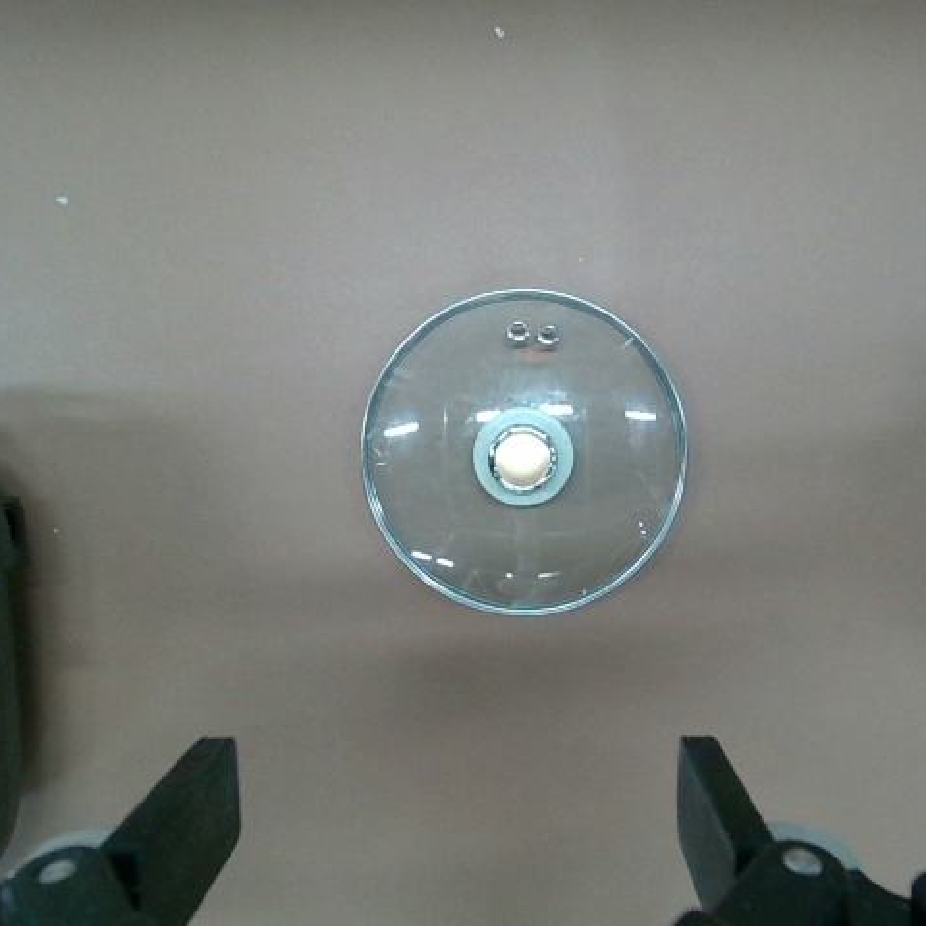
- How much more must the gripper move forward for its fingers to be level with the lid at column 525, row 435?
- Roughly 344 mm.
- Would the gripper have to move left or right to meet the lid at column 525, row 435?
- Right.
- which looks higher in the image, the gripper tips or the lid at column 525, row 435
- The lid at column 525, row 435.
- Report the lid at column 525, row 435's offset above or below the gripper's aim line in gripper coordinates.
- 57 mm up.
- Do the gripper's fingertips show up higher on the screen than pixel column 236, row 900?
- Yes.
